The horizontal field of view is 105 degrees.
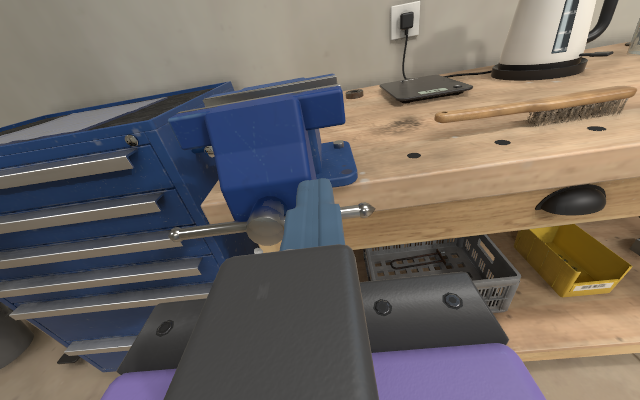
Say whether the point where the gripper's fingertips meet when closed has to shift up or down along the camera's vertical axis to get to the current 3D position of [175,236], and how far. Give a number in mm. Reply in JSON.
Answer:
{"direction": "down", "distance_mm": 30}

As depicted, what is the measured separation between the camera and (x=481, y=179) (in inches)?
12.16

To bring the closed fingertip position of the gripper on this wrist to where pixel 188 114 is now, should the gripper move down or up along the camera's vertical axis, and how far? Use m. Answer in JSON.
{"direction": "up", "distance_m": 0.067}

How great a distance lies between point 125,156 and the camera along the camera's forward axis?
0.414m

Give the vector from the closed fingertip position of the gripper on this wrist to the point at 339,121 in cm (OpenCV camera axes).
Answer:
(1.7, -6.2, 4.0)

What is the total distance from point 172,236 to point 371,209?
0.156 metres

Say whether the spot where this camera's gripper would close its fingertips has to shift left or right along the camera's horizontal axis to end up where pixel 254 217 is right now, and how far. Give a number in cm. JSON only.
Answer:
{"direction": "left", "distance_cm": 4.6}

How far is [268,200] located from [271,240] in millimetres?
31

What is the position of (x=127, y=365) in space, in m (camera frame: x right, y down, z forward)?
(-0.049, 0.042, 0.062)

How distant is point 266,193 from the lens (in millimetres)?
200

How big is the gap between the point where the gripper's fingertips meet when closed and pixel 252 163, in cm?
6.9

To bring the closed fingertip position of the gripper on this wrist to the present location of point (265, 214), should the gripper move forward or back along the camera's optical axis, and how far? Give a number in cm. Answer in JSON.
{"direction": "forward", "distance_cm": 1.9}

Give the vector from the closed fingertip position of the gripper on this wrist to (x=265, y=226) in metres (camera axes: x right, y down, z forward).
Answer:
(-0.038, 0.021, 0.021)

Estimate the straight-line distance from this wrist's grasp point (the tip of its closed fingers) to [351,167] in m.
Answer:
0.171

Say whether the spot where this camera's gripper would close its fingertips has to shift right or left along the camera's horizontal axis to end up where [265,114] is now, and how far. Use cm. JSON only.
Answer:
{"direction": "left", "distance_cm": 3.9}

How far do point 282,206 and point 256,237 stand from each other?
0.101 feet

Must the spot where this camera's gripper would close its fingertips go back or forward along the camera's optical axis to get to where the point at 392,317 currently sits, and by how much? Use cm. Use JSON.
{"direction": "back", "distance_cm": 9.6}

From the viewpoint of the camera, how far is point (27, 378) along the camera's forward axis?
1090 mm

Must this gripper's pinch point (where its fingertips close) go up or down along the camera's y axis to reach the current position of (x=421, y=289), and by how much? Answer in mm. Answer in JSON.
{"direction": "down", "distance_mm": 26}

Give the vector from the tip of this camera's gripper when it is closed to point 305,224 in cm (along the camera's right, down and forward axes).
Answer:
(-0.5, 1.3, -4.4)
